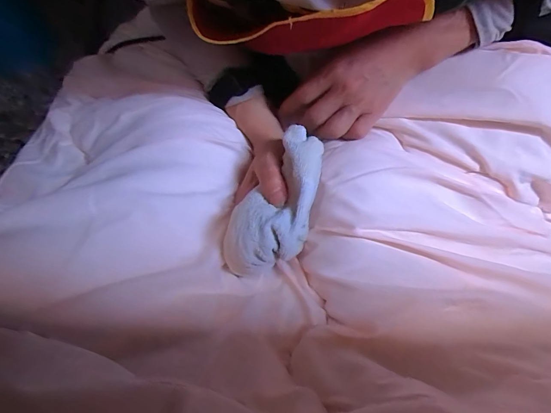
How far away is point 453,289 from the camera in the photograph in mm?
297

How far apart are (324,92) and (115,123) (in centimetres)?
21.7

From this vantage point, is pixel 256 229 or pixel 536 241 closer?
pixel 256 229

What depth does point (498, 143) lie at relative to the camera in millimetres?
307

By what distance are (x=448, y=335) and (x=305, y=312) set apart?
117 millimetres

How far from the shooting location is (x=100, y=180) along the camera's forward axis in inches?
11.21

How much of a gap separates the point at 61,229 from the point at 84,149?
14.6 centimetres

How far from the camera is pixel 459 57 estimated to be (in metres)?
0.312

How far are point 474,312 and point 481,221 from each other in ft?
0.303

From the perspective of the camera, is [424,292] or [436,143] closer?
[424,292]

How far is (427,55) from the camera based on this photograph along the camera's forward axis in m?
0.301

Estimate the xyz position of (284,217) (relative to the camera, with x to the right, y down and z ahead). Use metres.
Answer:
(0.007, 0.008, 0.252)

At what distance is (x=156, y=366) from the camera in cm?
19.3

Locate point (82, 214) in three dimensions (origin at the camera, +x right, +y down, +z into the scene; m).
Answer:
(-0.153, 0.006, 0.263)

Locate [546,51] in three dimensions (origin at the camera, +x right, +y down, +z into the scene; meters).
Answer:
(0.251, -0.144, 0.302)

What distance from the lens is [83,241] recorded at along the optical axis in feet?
0.821

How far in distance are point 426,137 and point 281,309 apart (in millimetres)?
213

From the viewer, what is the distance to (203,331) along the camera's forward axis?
0.228 m

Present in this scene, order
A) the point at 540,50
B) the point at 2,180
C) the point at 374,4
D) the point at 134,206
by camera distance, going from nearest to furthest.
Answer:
1. the point at 374,4
2. the point at 134,206
3. the point at 540,50
4. the point at 2,180

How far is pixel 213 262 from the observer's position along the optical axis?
0.929 ft

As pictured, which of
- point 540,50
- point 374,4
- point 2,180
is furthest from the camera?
point 2,180

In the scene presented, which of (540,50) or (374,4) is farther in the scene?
(540,50)

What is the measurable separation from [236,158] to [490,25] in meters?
0.257
